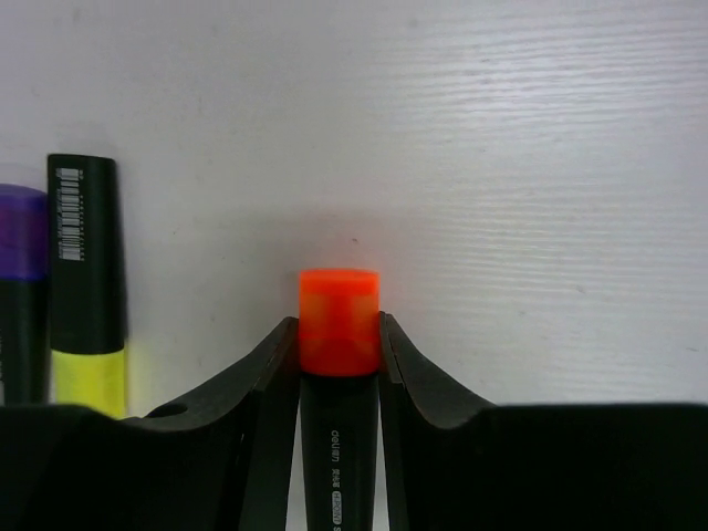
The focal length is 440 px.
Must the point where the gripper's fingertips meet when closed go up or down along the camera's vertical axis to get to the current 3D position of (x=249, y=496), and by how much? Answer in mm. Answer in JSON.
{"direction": "down", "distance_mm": 17}

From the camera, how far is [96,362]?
0.162 m

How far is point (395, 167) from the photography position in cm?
15.0

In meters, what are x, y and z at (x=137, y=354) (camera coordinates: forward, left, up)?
(0.175, 0.088, -0.035)

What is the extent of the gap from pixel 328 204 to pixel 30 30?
0.400ft

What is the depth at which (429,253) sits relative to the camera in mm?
155

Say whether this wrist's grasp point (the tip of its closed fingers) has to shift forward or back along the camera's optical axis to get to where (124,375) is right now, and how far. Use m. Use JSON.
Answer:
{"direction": "forward", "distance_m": 0.027}

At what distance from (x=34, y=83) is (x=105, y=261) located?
70mm

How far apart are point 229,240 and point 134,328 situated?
55 mm

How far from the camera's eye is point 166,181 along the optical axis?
0.159 metres

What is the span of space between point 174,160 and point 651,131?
0.162 meters

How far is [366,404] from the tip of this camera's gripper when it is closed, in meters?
0.030

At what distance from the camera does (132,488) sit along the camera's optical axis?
1.58 inches

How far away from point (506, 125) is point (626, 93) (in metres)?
0.039

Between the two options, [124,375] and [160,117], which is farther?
[124,375]

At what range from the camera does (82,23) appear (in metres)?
0.151

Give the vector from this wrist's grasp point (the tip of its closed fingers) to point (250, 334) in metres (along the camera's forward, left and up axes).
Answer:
(0.019, 0.035, -0.006)

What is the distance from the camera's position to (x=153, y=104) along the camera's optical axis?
15.4 centimetres

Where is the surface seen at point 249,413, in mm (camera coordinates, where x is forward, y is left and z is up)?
(75, 18, -25)

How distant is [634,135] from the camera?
141mm

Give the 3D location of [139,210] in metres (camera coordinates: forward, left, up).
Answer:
(0.162, 0.081, 0.022)

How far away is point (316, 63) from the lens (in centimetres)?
14.6

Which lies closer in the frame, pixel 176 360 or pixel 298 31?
pixel 298 31

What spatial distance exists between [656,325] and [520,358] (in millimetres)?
48

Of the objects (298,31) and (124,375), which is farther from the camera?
(124,375)
